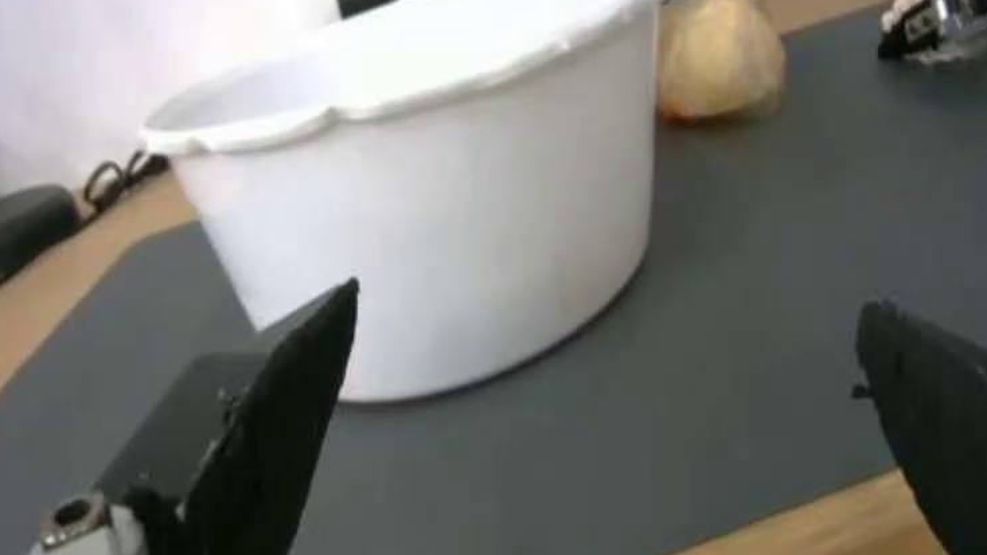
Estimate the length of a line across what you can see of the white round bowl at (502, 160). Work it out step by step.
Actual size ~ 17.2 cm
Endpoints: (230, 280), (655, 94)
Apparent size = sqrt((655 - 230)**2 + (280 - 94)**2) = 464 px
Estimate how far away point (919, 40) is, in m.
0.384
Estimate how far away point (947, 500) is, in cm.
9.7
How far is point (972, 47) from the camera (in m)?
0.394
